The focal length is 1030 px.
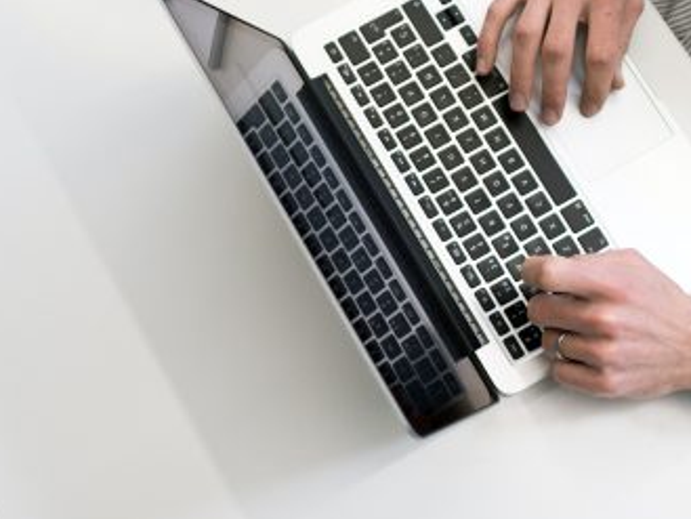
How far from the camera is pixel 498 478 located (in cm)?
79

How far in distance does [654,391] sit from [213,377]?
33 centimetres

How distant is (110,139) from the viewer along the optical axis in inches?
33.1

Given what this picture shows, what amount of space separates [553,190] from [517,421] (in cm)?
18

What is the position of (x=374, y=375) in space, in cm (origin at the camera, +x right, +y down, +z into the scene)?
(2, 8, 72)

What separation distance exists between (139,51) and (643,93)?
411 mm

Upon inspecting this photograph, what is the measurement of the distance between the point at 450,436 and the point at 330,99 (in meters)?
0.27

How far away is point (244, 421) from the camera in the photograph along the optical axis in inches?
31.0

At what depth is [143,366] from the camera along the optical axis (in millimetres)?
795

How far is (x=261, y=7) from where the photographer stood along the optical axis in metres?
0.87

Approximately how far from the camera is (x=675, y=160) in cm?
82

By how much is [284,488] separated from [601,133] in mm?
370

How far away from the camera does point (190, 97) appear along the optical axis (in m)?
0.85

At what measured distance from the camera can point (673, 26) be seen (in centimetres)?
101

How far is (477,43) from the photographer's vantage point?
82cm

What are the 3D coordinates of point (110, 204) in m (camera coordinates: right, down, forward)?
(-0.19, -0.04, 0.83)

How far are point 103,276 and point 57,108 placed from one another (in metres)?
0.15

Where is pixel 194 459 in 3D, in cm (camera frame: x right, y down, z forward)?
(-12, 15, 78)

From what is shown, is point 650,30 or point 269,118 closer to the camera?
point 269,118
